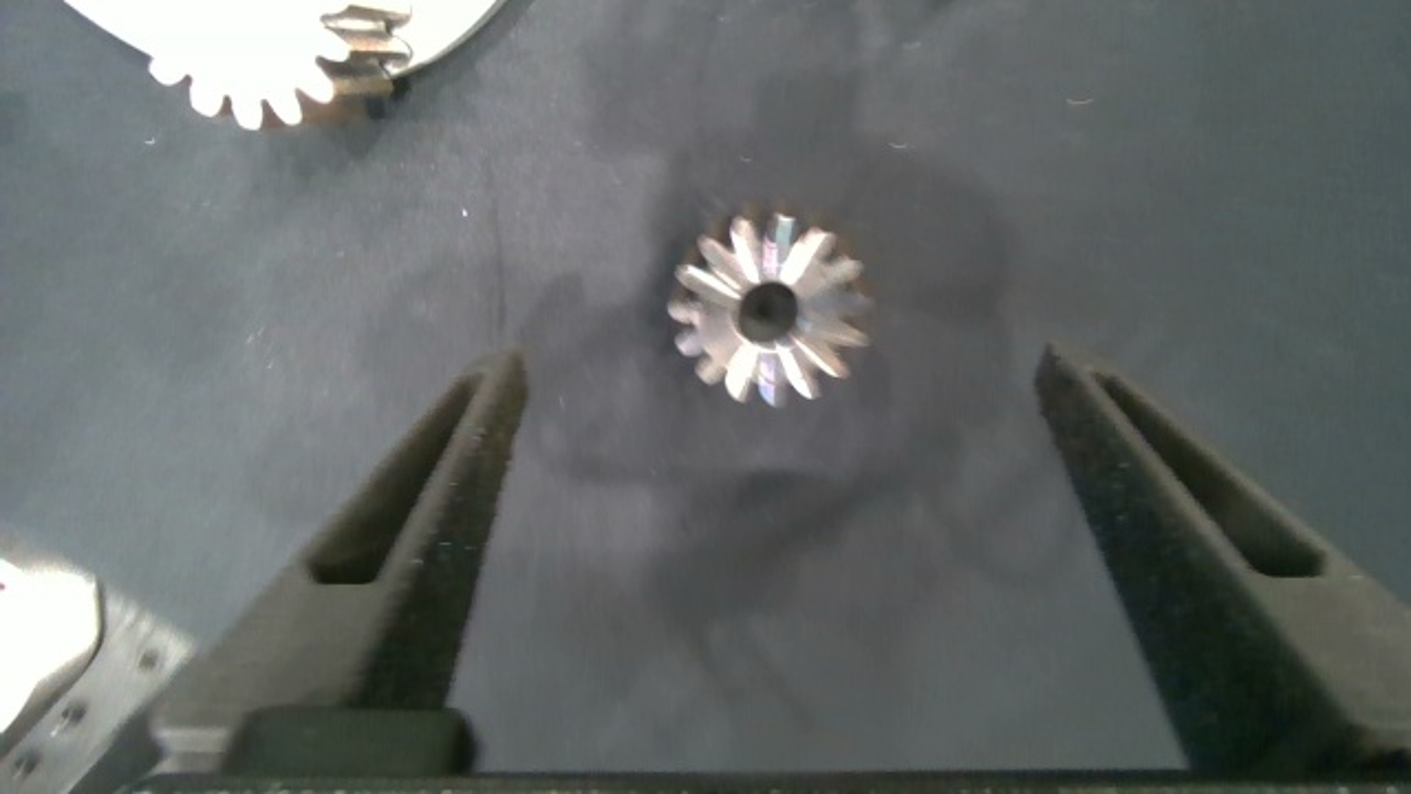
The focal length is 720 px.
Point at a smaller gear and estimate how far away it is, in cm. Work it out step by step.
Position in the image: (772, 301)
Endpoints: (685, 329), (858, 288)
Apparent size = √((858 − 685)² + (329 − 288)²) = 178 px
Actual size ≈ 4.0 cm
Distance = focal length × actual size / apparent size = 720 × 4.0 / 178 = 16.2 cm
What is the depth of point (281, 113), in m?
0.136
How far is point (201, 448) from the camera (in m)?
0.210
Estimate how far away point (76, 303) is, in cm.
19.3
